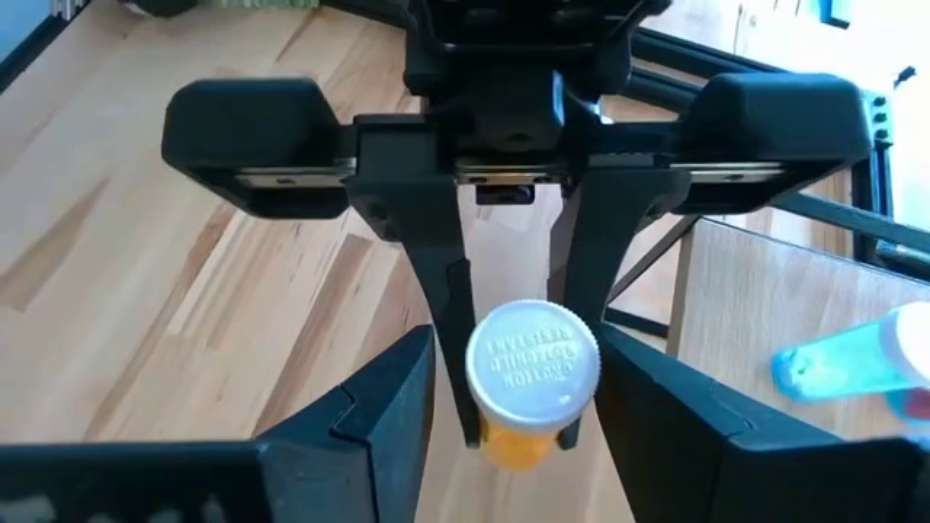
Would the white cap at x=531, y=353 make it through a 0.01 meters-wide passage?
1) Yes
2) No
2) No
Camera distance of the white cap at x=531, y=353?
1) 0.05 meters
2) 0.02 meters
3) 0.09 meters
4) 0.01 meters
3) 0.09 meters
